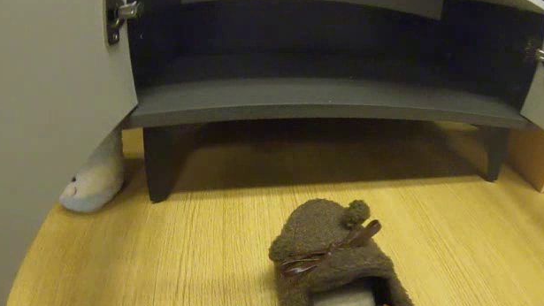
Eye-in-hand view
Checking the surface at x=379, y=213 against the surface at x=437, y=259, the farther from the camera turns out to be the surface at x=379, y=213.
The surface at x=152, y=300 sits 8.2 in from the camera.
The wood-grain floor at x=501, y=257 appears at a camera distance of 8.7 in.
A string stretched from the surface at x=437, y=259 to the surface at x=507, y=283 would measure 3.7 in.
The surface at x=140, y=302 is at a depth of 8.1 in.
